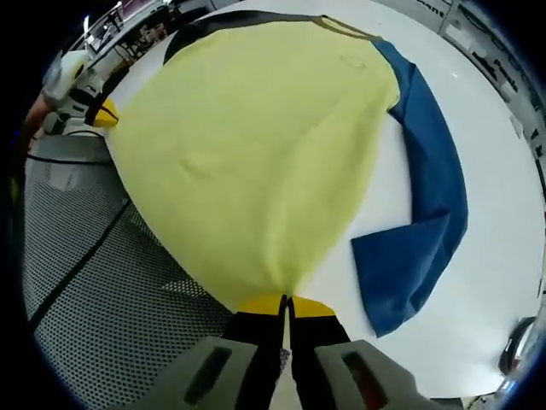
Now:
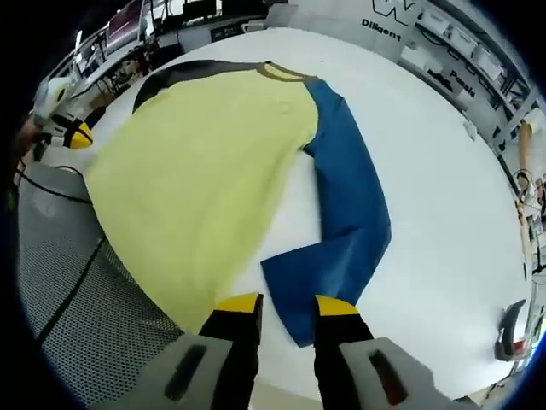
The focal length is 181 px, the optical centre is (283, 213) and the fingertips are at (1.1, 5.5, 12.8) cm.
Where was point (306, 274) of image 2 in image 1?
[403, 257]
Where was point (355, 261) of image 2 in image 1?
[441, 248]
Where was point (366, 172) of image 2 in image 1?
[449, 149]
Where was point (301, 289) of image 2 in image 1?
[395, 273]
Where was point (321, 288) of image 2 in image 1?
[413, 275]
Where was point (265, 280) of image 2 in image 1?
[354, 262]
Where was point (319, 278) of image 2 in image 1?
[416, 263]
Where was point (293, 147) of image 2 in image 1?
[381, 106]
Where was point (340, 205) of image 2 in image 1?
[433, 182]
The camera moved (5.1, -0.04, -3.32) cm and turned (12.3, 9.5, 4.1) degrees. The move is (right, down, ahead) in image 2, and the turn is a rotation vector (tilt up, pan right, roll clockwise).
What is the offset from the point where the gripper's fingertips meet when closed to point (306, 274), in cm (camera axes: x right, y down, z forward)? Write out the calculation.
Same point in image 1: (403, 257)
Lens distortion: too large to triangulate
Estimated depth ≈ 14.4 cm
Right of the camera ≈ 1.9 cm
Down from the camera ≈ 5.1 cm
Offset = (right, down, depth) - fingertips = (1.9, 5.1, 14.4) - (1.1, 5.5, 12.8) = (0.8, -0.4, 1.6) cm
If I closed now, would that point be between the fingertips? no
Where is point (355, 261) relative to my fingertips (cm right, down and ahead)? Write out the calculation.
Same point in image 1: (441, 248)
Lens distortion: too large to triangulate
Estimated depth ≈ 15.3 cm
Right of the camera ≈ 6.6 cm
Down from the camera ≈ 4.4 cm
Offset = (right, down, depth) - fingertips = (6.6, 4.4, 15.3) - (1.1, 5.5, 12.8) = (5.5, -1.1, 2.5) cm
If I closed now, would that point be between the fingertips? no
